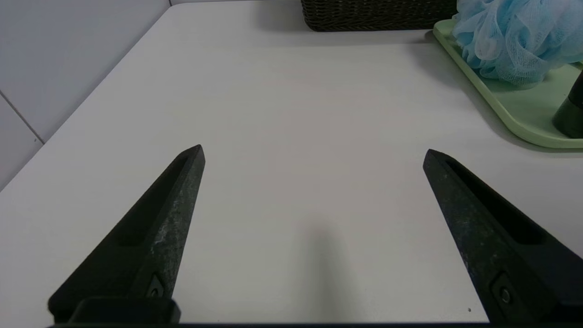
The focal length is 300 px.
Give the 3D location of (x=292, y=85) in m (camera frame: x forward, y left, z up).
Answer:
(0.333, -0.002, 0.088)

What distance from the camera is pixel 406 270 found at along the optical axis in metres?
0.182

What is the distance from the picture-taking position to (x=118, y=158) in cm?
26.1

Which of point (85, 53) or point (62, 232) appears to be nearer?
point (62, 232)

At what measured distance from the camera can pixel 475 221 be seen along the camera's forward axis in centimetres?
8.6

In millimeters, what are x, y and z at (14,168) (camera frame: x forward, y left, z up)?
(249, 239, -4)

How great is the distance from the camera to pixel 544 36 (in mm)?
254

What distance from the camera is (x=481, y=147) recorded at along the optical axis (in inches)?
10.05

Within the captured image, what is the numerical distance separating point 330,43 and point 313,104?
0.484ft

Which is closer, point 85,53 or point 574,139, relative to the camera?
point 574,139

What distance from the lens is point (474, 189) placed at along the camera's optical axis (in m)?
0.093

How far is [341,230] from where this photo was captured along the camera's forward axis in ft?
0.668

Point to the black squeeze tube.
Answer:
(571, 111)

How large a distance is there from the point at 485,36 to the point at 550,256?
0.944ft

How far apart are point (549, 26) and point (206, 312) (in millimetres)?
344

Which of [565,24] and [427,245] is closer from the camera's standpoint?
[427,245]

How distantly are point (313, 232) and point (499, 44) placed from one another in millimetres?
252

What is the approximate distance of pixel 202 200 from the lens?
226 mm

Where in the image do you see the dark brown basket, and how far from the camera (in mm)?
(378, 14), 408 mm
